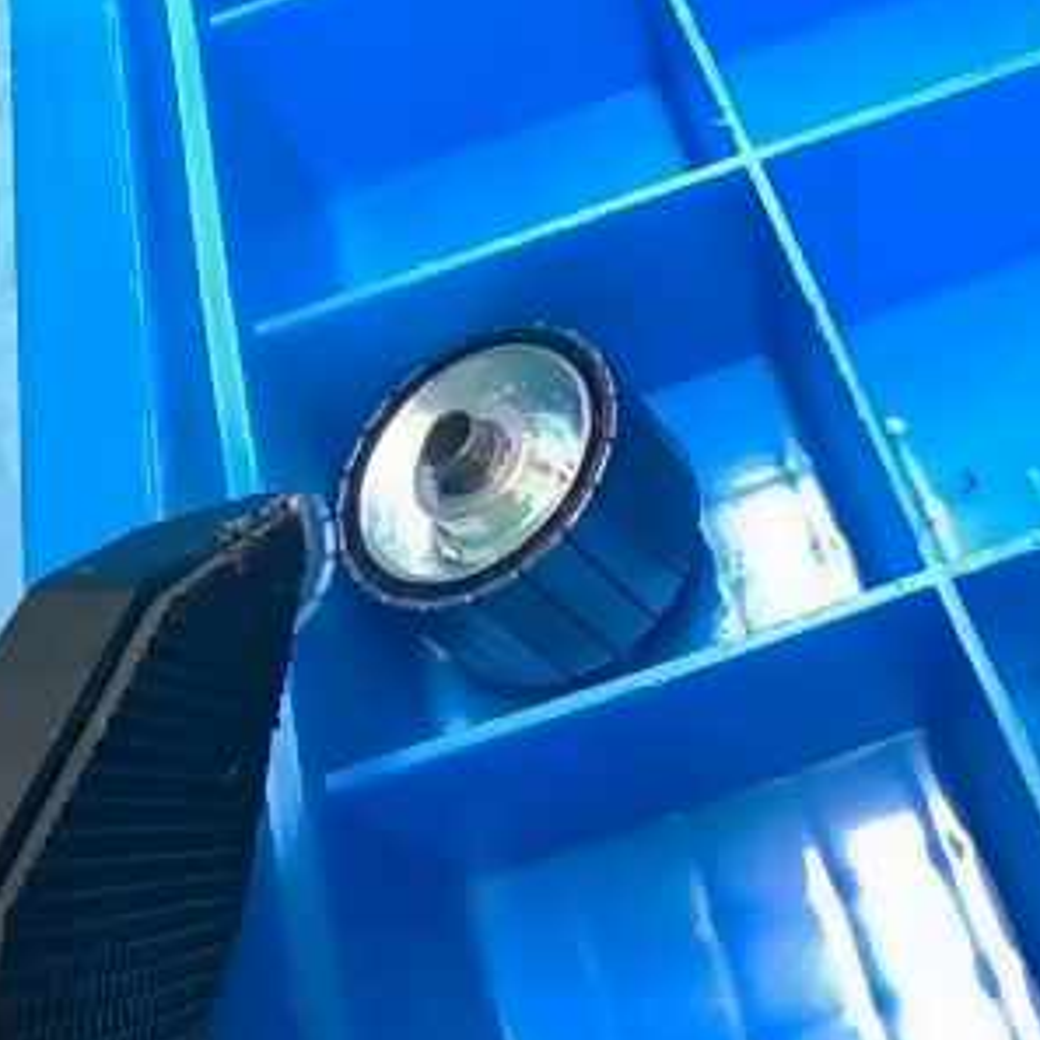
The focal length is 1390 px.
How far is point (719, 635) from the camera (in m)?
0.155
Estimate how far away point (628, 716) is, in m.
0.121
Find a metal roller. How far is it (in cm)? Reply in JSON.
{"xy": [520, 512], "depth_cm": 13.7}
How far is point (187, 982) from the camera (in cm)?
7.7
